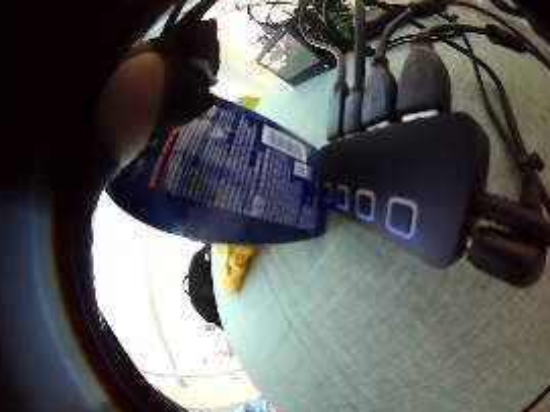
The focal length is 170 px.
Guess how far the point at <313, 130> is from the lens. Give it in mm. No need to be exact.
167
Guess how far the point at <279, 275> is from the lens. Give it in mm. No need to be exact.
177
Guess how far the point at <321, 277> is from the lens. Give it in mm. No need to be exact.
118
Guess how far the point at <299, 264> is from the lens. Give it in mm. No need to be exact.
148
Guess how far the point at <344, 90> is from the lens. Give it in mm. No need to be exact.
74
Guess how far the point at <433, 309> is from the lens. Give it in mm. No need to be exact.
41
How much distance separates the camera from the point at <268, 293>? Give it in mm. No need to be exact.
188
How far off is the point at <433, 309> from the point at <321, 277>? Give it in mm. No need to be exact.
85
